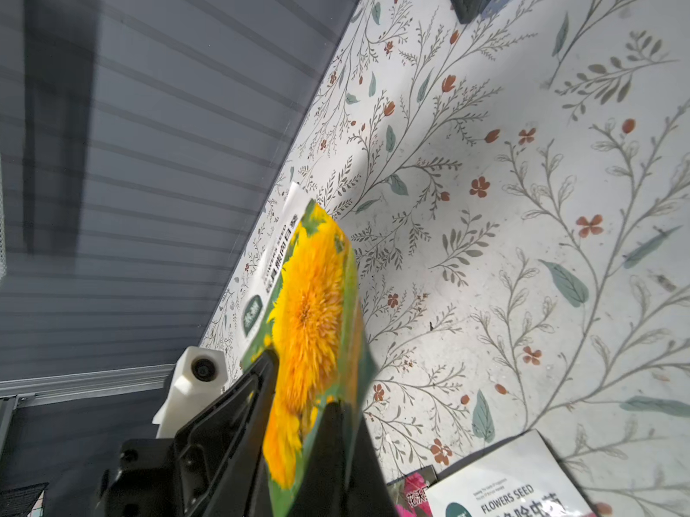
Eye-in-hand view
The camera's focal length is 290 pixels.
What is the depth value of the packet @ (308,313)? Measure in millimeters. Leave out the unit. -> 124
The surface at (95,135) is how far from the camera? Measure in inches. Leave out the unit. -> 16.6
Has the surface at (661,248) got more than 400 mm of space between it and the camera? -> No
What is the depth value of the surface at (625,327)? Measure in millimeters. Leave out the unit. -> 167
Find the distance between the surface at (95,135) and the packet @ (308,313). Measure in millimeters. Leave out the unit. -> 496
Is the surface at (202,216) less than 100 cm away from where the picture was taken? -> Yes
